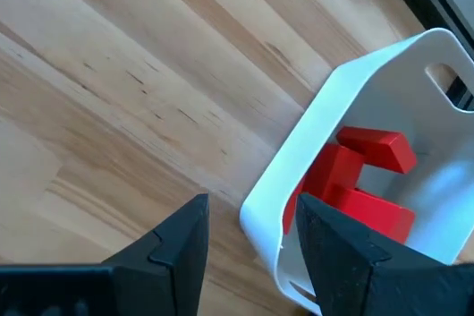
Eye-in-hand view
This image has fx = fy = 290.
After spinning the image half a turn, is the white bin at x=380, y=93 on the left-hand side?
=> yes
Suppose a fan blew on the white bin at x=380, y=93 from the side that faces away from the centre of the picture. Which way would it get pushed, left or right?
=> left
